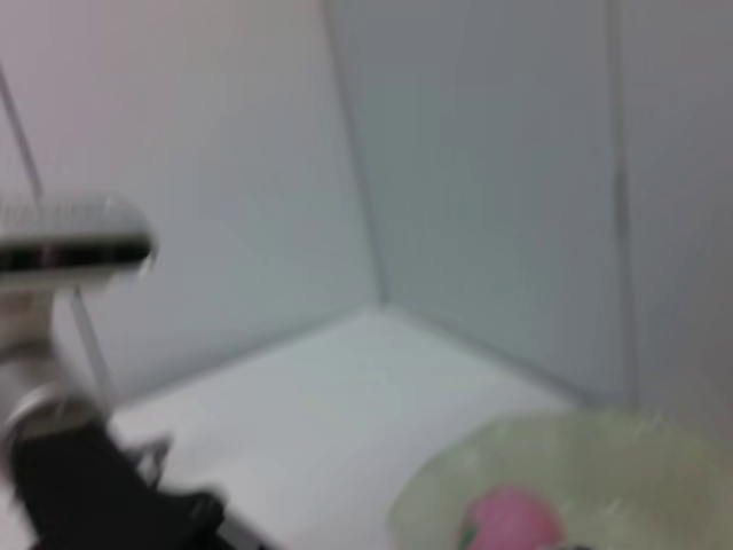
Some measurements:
Which sits in front relative to the camera, the spot at pixel (527, 289) or the peach at (509, 523)?
The peach at (509, 523).
Which of these two is further from the camera: the spot at pixel (700, 152), the spot at pixel (455, 293)?
The spot at pixel (455, 293).
From where this photo was taken, how far away is the spot at pixel (357, 496) (centimetres)?
About 58.9 cm.
please estimate depth for the spot at pixel (632, 488)
Answer in centimetres.
About 52.5 cm.
Taking 80 cm as the threshold, is the spot at pixel (542, 94) beyond it from the camera?
Nope.
Compute the depth of the spot at pixel (683, 415) in camera coordinates. Answer in centimetres.
About 58.3 cm.
